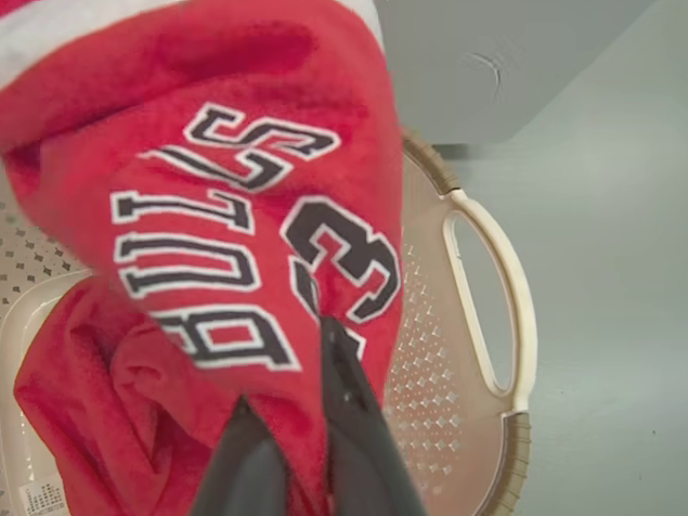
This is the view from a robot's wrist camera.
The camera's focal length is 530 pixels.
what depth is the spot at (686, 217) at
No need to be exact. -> 20 inches.
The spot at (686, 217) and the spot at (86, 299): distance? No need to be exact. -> That's roughly 21 inches.
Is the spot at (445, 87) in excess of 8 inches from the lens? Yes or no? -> yes
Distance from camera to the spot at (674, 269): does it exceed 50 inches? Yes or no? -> no
